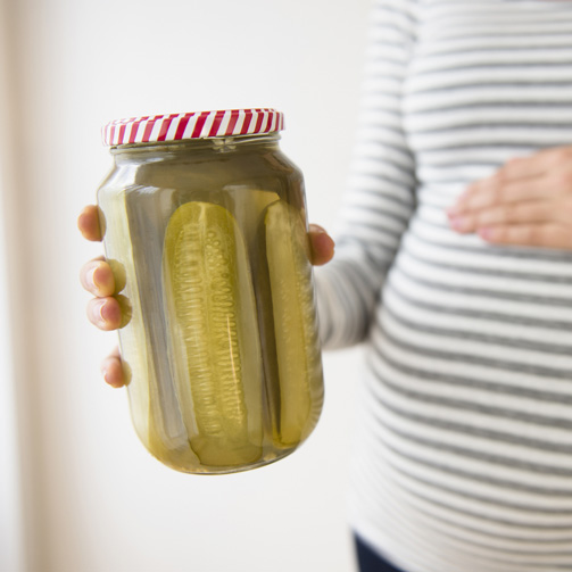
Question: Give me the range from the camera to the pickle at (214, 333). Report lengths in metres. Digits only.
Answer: 0.447

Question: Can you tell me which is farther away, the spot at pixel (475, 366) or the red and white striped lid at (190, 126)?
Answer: spot at pixel (475, 366)

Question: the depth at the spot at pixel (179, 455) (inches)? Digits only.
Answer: 18.2

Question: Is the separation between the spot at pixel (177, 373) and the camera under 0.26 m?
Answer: nope

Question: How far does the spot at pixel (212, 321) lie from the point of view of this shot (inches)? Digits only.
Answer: 17.5

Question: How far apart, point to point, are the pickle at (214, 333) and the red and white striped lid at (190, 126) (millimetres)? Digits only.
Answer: 95

